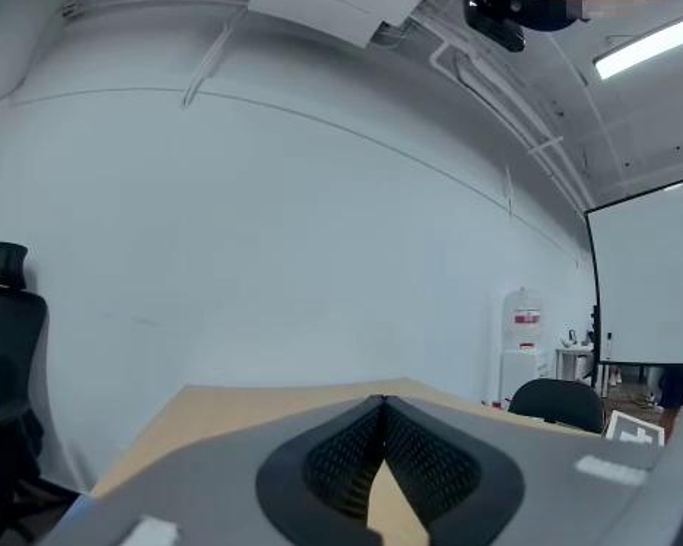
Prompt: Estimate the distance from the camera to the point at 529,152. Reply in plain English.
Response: Approximately 147 cm.

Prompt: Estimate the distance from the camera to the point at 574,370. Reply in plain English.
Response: Approximately 175 cm.

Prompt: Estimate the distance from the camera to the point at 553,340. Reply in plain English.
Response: Approximately 169 cm.

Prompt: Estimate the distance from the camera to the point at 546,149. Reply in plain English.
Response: Approximately 141 cm.

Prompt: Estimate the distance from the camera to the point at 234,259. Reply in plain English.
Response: Approximately 85 cm.

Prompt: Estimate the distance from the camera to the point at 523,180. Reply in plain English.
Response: Approximately 188 cm.

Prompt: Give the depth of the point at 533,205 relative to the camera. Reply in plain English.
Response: 187 cm, roughly.

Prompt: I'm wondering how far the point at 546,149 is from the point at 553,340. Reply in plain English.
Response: Looks like 203 cm.

